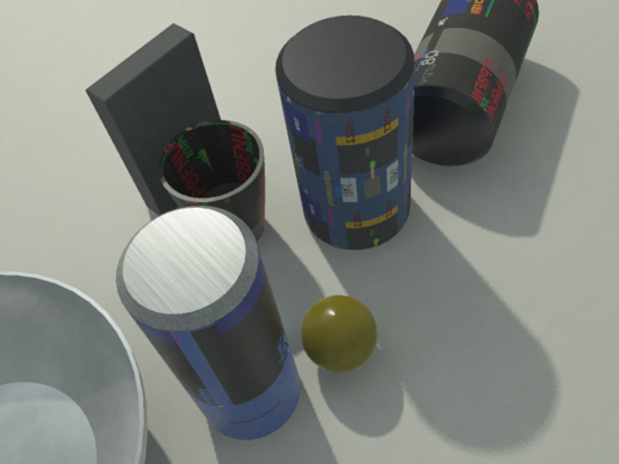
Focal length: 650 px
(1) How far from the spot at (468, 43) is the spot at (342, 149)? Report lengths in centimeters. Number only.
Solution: 12.7
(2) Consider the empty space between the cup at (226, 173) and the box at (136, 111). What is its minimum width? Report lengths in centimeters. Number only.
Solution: 1.3
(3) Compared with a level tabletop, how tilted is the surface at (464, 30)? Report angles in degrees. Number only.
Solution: 3
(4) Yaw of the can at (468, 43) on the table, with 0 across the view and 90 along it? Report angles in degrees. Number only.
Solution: 66
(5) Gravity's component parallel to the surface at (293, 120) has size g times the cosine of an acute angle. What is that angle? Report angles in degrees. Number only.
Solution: 0
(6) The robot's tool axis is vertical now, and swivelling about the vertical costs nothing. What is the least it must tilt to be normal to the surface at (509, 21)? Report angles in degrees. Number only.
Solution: 38
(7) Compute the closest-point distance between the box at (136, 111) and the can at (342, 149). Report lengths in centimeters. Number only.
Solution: 6.3
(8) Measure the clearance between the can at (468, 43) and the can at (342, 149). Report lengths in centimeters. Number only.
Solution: 1.4
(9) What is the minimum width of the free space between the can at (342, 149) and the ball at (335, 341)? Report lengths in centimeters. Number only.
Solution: 4.2
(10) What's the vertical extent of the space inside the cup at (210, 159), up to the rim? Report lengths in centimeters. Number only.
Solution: 6.2
